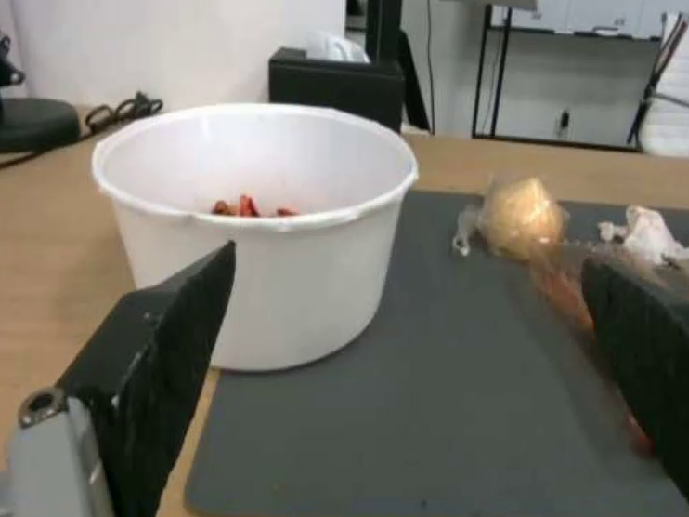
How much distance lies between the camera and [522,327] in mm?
358

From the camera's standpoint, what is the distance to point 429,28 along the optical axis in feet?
9.057

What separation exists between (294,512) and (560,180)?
1.888 feet

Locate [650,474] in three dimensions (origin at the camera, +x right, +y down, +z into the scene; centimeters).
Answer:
(18.1, 9.6, 25.2)

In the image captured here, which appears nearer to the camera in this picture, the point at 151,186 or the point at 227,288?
the point at 227,288

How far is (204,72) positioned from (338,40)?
0.243m

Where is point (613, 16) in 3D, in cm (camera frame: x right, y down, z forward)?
(163.6, -110.5, 265.2)

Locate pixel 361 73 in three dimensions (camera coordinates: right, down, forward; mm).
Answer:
(26, -203, 665)

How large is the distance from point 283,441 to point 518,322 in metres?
0.210

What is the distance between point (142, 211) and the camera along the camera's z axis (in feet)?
0.842

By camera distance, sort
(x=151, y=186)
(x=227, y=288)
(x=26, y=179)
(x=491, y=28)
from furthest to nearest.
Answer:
(x=491, y=28), (x=26, y=179), (x=151, y=186), (x=227, y=288)

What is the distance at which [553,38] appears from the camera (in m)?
2.874

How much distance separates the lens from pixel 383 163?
38.2cm

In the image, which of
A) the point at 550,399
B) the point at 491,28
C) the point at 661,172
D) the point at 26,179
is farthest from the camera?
the point at 491,28

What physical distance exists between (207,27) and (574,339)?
675 millimetres

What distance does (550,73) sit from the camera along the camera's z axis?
9.685ft

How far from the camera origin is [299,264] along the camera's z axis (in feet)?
0.870

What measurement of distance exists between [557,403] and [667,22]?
8.569 feet

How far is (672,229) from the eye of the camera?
537 millimetres

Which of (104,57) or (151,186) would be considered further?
(104,57)

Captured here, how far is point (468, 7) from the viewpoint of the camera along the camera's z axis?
110.11 inches

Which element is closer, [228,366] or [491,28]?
[228,366]

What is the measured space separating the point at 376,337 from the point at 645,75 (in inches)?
135.62
